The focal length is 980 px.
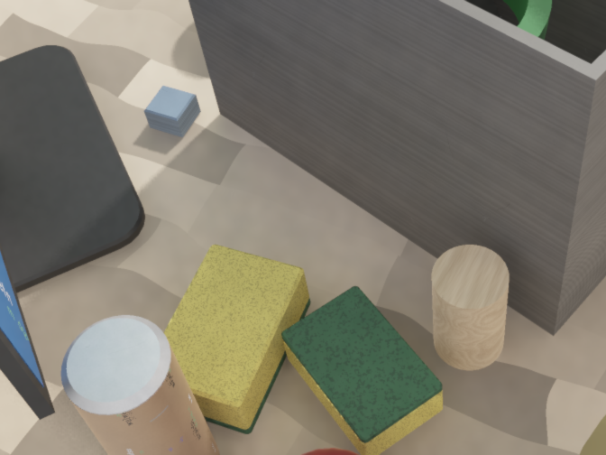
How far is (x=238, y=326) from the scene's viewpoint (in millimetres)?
580

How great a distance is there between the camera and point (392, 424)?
544 millimetres

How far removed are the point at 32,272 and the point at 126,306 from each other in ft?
0.230

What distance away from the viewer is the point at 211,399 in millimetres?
556

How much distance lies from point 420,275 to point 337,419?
0.117 meters

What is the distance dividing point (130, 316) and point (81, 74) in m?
0.341

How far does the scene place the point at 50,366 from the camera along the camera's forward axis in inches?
24.66

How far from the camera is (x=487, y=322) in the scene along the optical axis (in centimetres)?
54.6

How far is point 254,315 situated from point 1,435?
0.565 ft

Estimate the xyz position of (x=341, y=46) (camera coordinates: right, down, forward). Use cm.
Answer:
(2.2, -10.2, 55.0)

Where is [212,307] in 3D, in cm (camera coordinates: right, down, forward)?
(-5.4, 4.8, 59.0)

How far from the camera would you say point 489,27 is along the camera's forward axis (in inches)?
17.59

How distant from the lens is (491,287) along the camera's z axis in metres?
0.538

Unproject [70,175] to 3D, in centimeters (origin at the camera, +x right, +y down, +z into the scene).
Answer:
(-16.6, -3.7, 70.7)

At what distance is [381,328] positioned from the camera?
0.576 m

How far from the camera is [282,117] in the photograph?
66.5 centimetres

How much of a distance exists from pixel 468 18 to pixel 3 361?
26.0 cm

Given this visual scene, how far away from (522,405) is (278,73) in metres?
0.255
